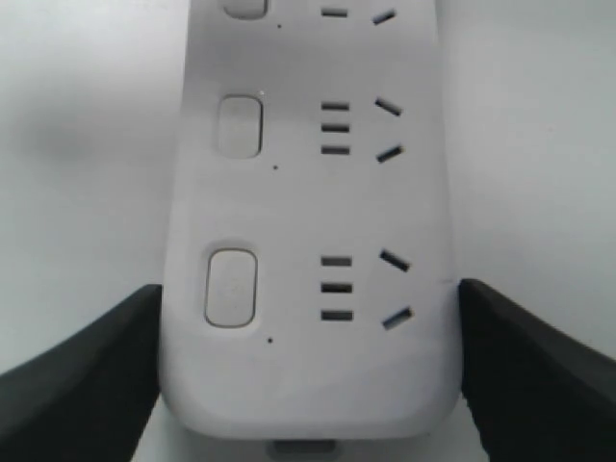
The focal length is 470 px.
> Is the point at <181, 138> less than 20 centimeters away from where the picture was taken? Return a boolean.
true
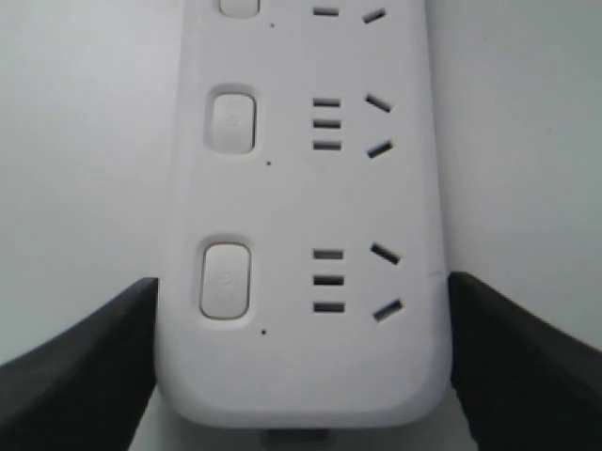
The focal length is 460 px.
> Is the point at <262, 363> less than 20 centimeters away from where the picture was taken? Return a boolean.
true
